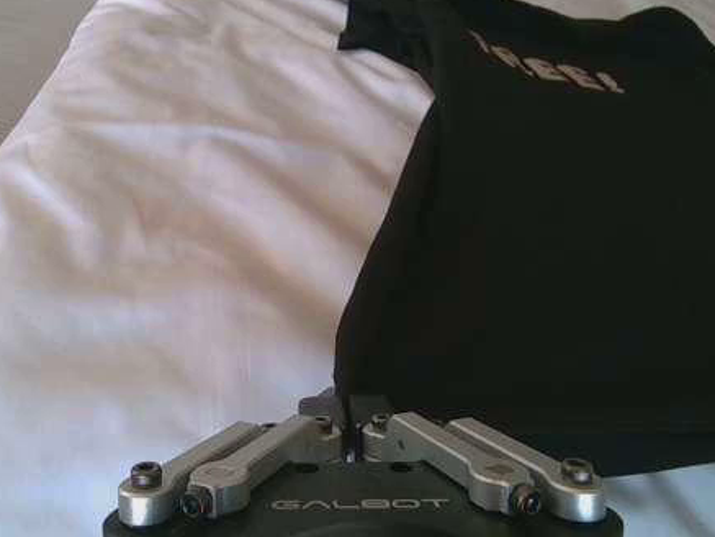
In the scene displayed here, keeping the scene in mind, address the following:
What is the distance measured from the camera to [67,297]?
0.27 metres

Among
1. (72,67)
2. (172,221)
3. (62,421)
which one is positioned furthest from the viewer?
(72,67)

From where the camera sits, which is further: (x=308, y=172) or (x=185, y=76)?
(x=185, y=76)

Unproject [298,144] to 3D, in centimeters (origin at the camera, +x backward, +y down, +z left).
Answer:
(-41.5, -8.0, 3.9)

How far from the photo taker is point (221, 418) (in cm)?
24.6

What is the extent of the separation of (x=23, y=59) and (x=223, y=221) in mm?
614

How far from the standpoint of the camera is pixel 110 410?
238 millimetres

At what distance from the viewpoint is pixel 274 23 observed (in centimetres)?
57.9

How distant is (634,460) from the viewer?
25.2 centimetres

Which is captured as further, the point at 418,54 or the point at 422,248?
the point at 418,54

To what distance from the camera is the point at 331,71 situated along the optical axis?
499mm

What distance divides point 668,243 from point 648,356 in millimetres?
108

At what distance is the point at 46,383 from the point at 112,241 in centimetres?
8.7

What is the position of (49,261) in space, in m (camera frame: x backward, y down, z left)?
(-0.288, -0.003, 0.143)

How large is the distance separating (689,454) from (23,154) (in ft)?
1.19

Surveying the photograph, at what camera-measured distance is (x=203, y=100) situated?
16.83 inches

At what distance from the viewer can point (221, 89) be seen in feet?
1.47
